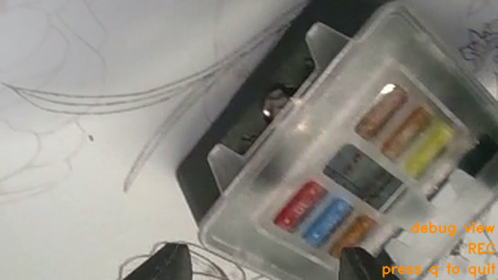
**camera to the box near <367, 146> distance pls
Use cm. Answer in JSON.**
{"answer_cm": 17}

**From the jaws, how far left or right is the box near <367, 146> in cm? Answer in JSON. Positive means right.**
{"right_cm": 3}

